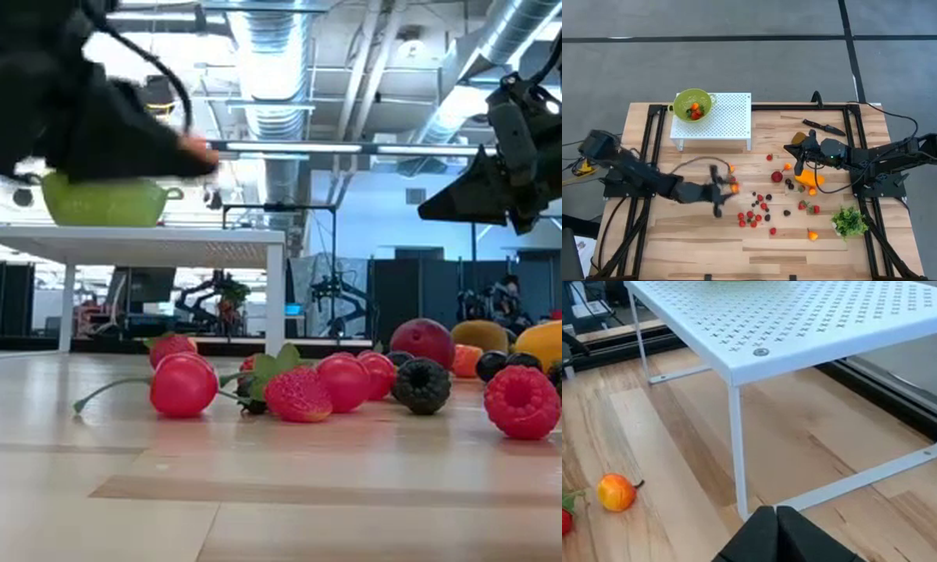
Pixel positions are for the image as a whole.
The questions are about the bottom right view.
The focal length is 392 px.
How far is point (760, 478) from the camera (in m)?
0.36
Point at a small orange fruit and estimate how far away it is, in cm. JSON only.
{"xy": [614, 492], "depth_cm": 32.5}
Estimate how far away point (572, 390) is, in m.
0.54
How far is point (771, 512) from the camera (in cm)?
10.0
